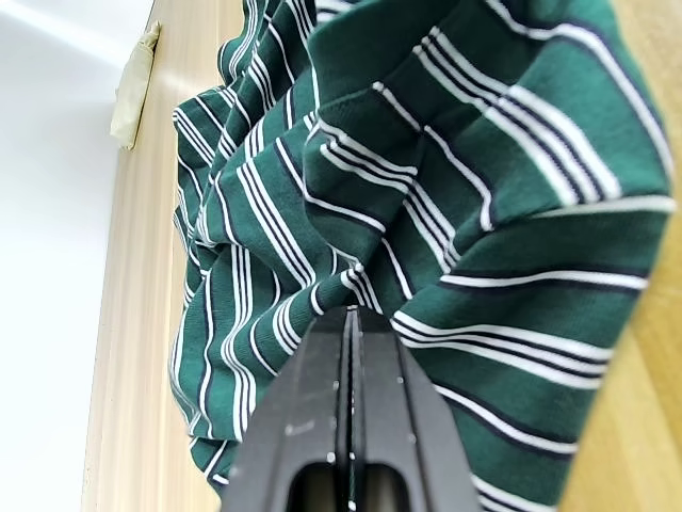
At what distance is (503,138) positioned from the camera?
0.267 ft

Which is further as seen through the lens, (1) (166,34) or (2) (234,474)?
(1) (166,34)

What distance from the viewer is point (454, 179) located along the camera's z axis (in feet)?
0.314

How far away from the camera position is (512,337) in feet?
0.263

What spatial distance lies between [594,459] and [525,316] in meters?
0.034

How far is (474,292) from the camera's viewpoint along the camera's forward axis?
0.266 feet

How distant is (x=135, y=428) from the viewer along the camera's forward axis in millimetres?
336

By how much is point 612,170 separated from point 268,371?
0.124m

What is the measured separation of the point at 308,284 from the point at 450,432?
3.44 inches

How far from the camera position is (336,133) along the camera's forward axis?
3.70 inches

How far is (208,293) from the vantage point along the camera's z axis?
0.555ft

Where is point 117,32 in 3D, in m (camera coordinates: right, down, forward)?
(-0.531, -0.573, 0.740)

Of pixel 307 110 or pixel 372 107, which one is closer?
pixel 372 107

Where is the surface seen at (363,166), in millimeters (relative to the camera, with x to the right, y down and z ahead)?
(5, -35, 100)

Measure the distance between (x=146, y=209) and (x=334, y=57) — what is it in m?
0.444

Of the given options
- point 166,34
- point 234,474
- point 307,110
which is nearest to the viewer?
point 234,474

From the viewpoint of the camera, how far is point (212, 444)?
6.46 inches

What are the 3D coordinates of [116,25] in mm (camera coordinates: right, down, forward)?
(-527, -583, 729)

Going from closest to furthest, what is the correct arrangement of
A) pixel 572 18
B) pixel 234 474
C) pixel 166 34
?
pixel 234 474 → pixel 572 18 → pixel 166 34

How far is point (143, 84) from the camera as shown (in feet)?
1.822

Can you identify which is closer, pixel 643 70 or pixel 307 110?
pixel 643 70

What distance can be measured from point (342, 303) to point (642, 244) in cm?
8.0

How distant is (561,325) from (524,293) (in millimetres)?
10
